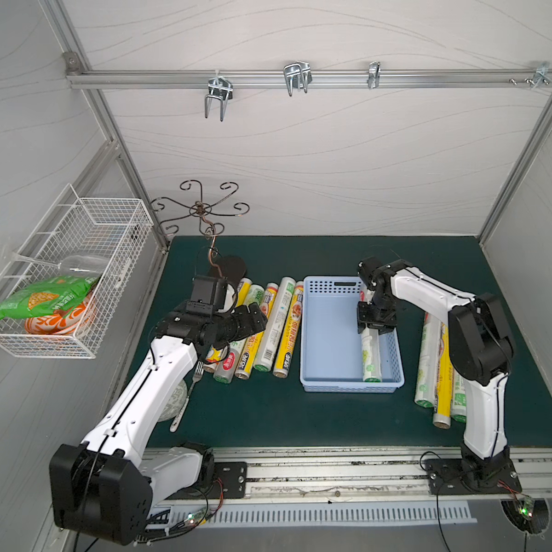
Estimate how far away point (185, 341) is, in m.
0.527
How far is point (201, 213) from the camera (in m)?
0.859
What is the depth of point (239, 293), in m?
1.034
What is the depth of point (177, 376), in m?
0.509
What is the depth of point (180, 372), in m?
0.514
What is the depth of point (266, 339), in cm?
92.9
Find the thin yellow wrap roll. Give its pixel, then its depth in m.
(284, 357), 0.902 m
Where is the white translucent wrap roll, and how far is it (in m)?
(263, 363), 0.888 m
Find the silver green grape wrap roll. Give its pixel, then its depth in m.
(228, 370), 0.877 m
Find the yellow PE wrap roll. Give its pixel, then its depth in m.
(252, 347), 0.921 m
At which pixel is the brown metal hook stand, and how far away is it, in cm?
(202, 211), 86.2 cm
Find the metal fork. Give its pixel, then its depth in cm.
(199, 368), 91.0 cm
